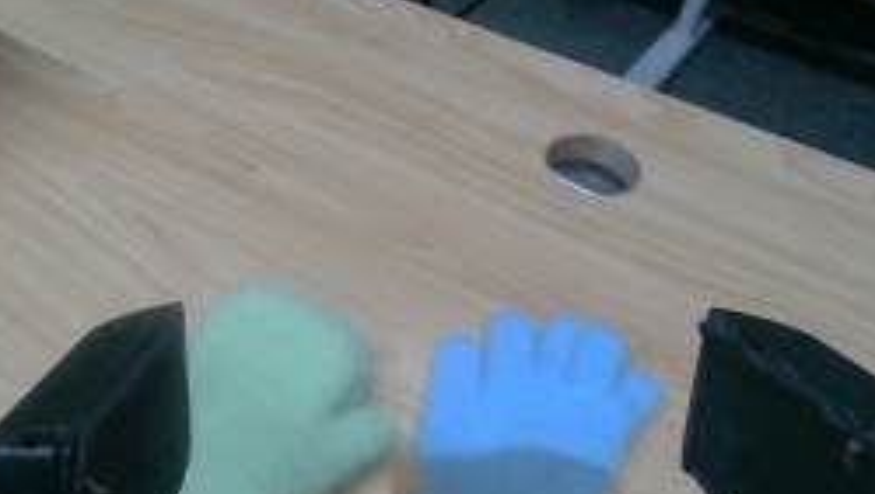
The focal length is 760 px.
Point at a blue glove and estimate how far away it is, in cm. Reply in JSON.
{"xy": [540, 404], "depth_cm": 28.9}
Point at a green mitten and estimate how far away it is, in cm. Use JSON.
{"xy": [288, 429], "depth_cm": 26.8}
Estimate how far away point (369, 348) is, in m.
0.32
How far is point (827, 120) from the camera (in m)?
1.45
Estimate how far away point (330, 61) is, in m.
0.45
